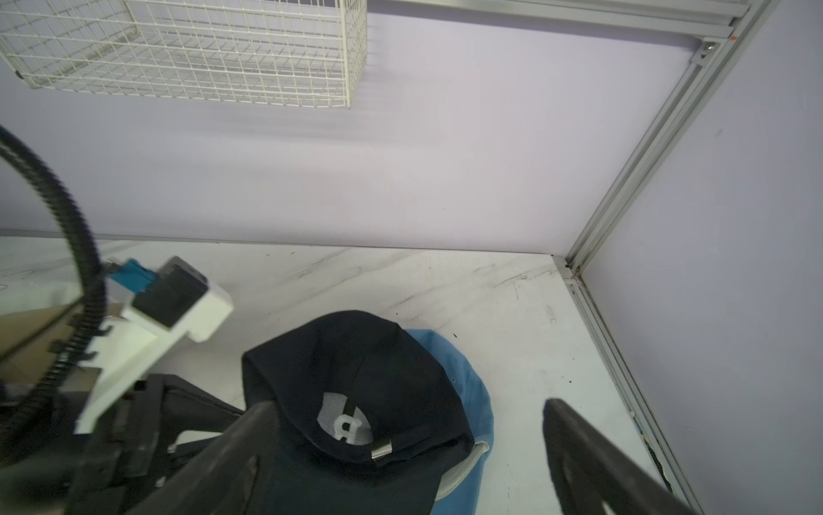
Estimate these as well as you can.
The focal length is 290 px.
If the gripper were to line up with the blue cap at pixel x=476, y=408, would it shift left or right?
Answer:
Right
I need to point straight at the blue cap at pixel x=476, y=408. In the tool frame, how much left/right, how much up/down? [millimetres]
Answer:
Right by 88 mm, then down by 247 mm
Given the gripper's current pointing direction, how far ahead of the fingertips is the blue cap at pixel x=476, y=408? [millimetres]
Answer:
Roughly 186 mm
